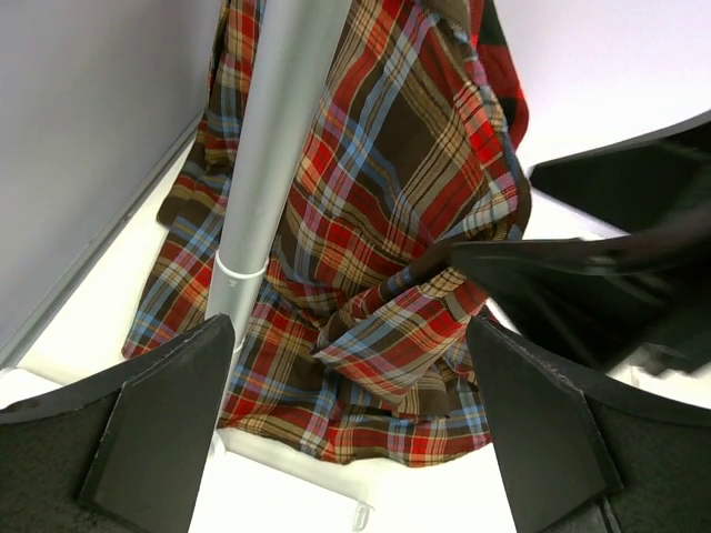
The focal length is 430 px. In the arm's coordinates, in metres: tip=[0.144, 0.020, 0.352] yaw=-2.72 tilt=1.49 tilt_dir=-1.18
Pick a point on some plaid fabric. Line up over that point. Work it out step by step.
Plaid fabric: pixel (353, 371)
Spot straight below the gripper: (241, 485)
Gap right in the image: about 0.070 m
Gap up in the image: about 0.075 m
Image right, in the arm's axes = (cos(yaw), sin(yaw)) = (cos(-2.72), sin(-2.72)) = (-0.912, -0.409)
Image up, in the arm's axes = (-sin(yaw), cos(yaw)) = (0.409, -0.912)
Move = gap right * image right + gap up * image up = 0.070 * (-0.912, -0.409) + 0.075 * (0.409, -0.912) = (-0.033, -0.097) m
Target = tip + move = (0.144, 0.020) + (-0.033, -0.097) = (0.111, -0.077) m
Distance to move = sqrt((-0.033)^2 + (-0.097)^2) = 0.102 m
Lined up to begin with (within 0.02 m)? 0.102 >= 0.02, so no
